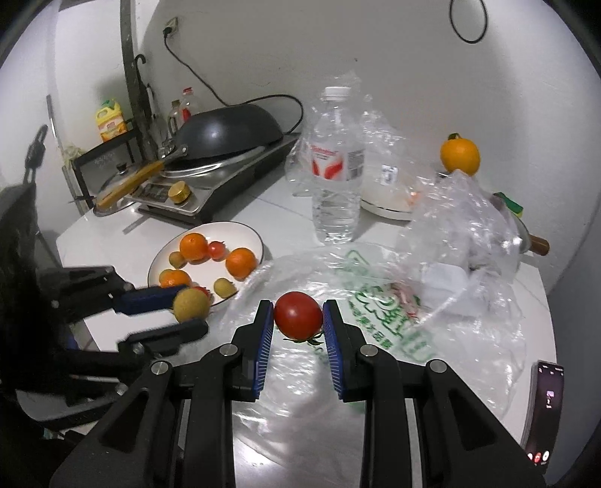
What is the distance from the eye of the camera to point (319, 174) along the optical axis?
0.954ft

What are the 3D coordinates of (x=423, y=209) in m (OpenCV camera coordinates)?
(0.144, -0.041, 0.233)

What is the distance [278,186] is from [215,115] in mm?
237

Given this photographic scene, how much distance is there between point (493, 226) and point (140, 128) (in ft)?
4.271

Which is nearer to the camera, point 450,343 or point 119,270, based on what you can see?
point 450,343

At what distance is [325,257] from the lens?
288 mm

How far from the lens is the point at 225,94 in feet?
2.170

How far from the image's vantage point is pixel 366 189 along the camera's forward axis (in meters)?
0.378

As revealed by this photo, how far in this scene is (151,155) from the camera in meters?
0.942

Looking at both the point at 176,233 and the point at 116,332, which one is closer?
the point at 116,332

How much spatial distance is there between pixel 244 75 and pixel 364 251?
68.5 cm

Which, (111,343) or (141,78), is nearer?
(111,343)

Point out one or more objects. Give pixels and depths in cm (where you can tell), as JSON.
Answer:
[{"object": "induction cooker", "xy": [234, 181], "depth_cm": 44.1}, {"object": "printed plastic bag", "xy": [379, 311], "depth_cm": 25.4}, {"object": "red tomato", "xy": [298, 314], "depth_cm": 11.5}, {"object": "white plate", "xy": [247, 231], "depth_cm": 34.6}, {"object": "water bottle", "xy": [335, 165]}, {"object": "phone", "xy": [544, 405]}]

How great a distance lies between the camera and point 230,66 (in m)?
0.579

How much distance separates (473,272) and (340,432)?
20.8cm

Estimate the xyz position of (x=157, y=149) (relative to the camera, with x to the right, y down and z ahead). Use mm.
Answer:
(-697, -477, 931)

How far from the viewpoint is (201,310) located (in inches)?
5.37

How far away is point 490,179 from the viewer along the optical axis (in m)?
0.430
